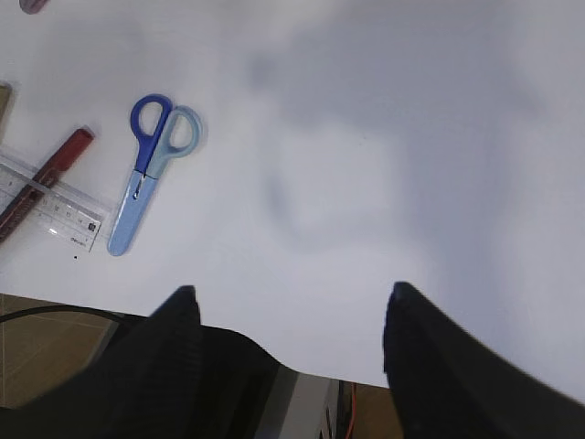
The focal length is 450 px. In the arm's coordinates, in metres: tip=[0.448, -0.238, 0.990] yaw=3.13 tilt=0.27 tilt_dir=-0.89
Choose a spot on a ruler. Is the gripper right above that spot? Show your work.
Ruler: pixel (61, 215)
Where the gripper would land: (334, 179)
Gap right in the image ≈ -0.203 m
Gap up in the image ≈ -0.032 m
Image right, in the arm's axes = (cos(yaw), sin(yaw)) = (cos(3.13), sin(3.13)) = (-1.000, 0.012)
Image up, in the arm's axes = (-sin(yaw), cos(yaw)) = (-0.012, -1.000)
Move = gap right × image right + gap up × image up = -0.203 × (-1.000, 0.012) + (-0.032) × (-0.012, -1.000) = (0.203, 0.030) m
Target = tip + move = (0.448, -0.238) + (0.203, 0.030) = (0.651, -0.208) m
Distance to move = √(0.203² + 0.030²) = 0.205 m
Lined up (within 0.02 m)? 0.205 ≥ 0.02, so no
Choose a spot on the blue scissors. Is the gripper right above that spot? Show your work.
Blue scissors: pixel (155, 148)
Where the gripper would land: (334, 179)
Gap right in the image ≈ -0.126 m
Gap up in the image ≈ 0.019 m
Image right, in the arm's axes = (cos(yaw), sin(yaw)) = (cos(3.13), sin(3.13)) = (-1.000, 0.012)
Image up, in the arm's axes = (-sin(yaw), cos(yaw)) = (-0.012, -1.000)
Move = gap right × image right + gap up × image up = -0.126 × (-1.000, 0.012) + 0.019 × (-0.012, -1.000) = (0.126, -0.021) m
Target = tip + move = (0.448, -0.238) + (0.126, -0.021) = (0.574, -0.259) m
Distance to move = √(0.126² + (-0.021)²) = 0.128 m
Lined up (within 0.02 m)? 0.128 ≥ 0.02, so no
